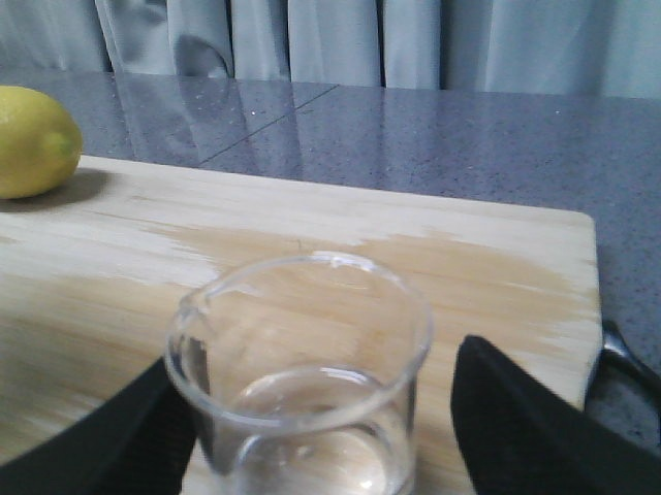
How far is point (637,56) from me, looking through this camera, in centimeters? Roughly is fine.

48 centimeters.

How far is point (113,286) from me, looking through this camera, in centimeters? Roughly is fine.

21 centimeters.

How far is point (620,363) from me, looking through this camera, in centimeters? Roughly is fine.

17 centimeters.

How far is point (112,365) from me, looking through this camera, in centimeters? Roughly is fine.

17 centimeters.

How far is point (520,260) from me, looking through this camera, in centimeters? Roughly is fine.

21 centimeters.

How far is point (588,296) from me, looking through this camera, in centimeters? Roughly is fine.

19 centimeters.

